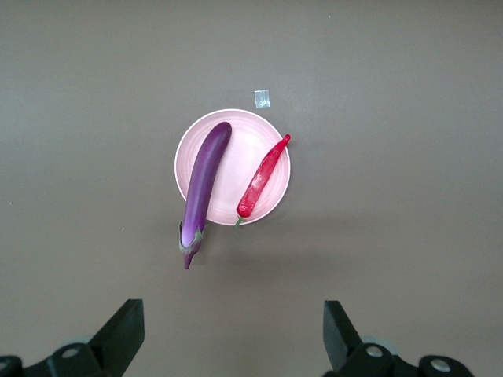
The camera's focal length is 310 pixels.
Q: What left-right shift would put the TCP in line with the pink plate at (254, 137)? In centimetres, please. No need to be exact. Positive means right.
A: 1
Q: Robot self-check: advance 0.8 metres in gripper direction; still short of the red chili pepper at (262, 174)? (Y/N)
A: N
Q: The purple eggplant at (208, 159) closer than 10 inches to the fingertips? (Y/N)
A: N
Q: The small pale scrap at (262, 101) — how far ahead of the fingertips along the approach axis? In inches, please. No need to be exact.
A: 15
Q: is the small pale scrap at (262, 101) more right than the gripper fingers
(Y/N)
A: Y
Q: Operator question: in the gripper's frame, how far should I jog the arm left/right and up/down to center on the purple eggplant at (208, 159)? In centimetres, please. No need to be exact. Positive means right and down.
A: (-6, -9)
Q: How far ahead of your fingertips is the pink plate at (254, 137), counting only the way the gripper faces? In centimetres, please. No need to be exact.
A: 37
